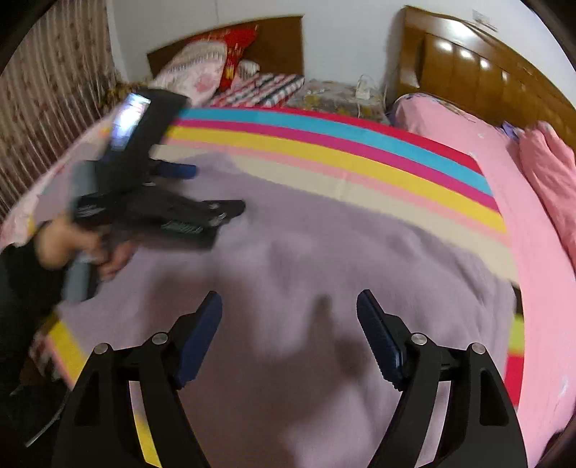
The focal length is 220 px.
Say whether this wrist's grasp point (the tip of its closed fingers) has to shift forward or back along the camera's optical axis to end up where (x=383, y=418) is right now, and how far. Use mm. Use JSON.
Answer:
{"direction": "back", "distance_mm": 22}

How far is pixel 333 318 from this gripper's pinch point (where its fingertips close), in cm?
5.0

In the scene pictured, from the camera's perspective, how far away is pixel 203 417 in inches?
4.49

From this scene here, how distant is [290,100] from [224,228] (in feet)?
3.370

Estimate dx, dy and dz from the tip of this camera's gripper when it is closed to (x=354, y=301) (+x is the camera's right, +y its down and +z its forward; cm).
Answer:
(5.1, 1.3, 3.6)

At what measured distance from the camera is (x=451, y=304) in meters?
0.150

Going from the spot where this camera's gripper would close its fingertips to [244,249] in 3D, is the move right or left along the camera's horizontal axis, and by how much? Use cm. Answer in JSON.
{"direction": "left", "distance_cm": 4.1}

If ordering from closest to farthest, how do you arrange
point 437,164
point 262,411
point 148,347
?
point 148,347 → point 262,411 → point 437,164

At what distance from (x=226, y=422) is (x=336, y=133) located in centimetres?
38.0

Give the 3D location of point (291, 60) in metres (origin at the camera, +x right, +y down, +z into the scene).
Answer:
(0.017, -1.115, 1.070)

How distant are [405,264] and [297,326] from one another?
0.349ft

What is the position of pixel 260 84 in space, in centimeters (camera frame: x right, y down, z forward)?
(-16.4, -87.9, 104.0)

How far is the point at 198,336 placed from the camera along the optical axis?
82 millimetres

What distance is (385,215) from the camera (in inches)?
8.37

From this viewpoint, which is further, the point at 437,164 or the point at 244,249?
the point at 437,164

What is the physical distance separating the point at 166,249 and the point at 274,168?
159 millimetres

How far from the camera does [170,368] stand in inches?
2.39

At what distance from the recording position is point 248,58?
1105 millimetres

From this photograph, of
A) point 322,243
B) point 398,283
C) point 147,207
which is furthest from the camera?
point 322,243

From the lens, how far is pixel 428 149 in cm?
29.7

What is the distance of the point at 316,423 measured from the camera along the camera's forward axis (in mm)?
111

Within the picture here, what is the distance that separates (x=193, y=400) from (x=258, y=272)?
0.121 metres

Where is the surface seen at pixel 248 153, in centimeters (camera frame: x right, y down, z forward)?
(-5.7, -11.9, 29.4)

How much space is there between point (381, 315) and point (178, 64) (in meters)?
1.541

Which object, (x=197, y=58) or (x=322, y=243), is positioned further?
(x=197, y=58)

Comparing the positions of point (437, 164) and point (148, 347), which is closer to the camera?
point (148, 347)

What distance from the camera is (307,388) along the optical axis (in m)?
0.128
